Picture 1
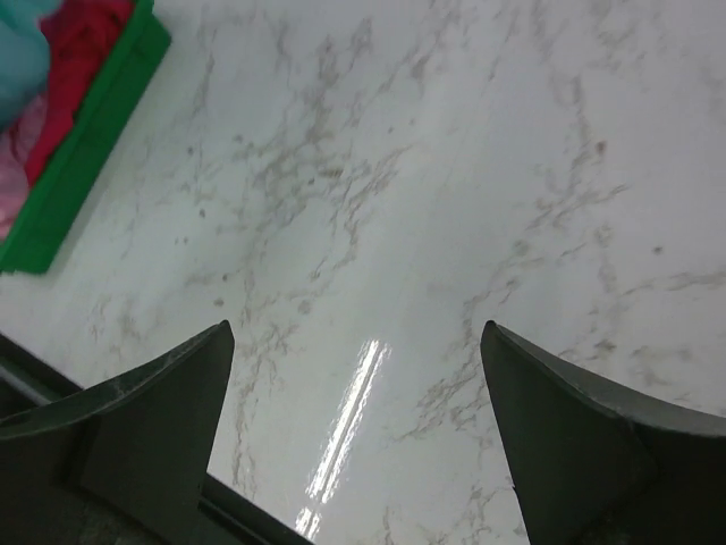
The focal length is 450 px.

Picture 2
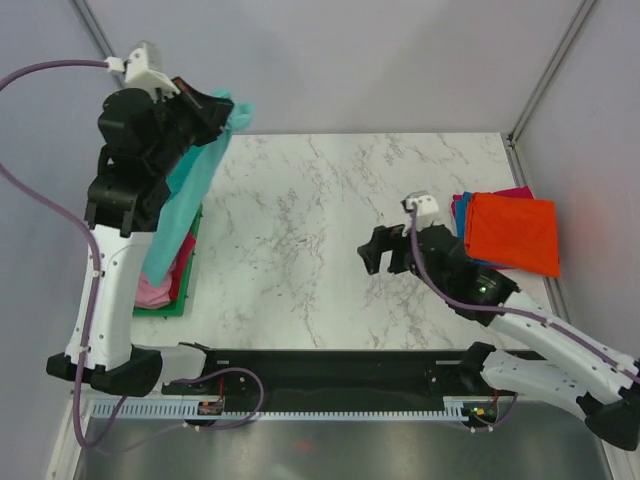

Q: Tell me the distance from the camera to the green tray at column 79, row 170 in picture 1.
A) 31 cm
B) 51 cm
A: B
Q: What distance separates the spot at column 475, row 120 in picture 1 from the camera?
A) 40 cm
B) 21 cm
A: A
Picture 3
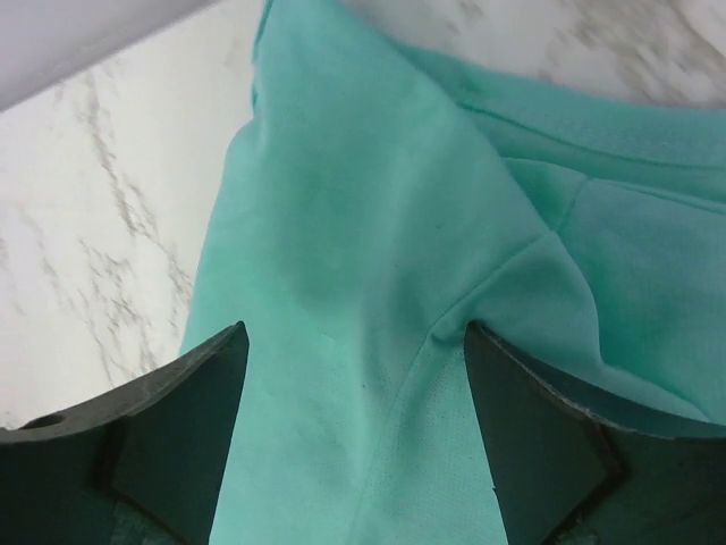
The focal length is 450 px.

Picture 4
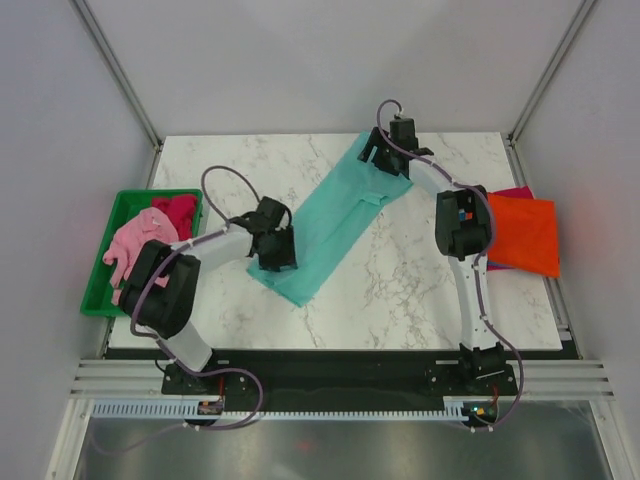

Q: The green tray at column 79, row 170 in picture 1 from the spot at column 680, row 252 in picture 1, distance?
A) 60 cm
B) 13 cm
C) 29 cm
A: A
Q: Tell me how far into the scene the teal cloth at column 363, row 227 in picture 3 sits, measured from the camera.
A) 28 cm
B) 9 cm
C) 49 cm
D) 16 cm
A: D
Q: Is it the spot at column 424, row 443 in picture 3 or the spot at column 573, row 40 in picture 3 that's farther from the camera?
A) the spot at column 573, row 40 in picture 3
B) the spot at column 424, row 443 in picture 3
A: B
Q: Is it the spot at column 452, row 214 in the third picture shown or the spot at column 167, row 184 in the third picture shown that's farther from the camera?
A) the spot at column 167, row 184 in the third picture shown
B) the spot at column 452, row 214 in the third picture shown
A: A
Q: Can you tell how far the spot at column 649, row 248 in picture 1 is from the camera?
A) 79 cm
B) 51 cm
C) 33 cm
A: C
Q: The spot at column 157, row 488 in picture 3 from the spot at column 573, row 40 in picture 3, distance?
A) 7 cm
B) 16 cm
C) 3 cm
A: B
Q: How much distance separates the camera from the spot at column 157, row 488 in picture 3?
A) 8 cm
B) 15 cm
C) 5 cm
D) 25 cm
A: A
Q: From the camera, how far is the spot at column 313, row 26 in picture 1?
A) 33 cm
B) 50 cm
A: B
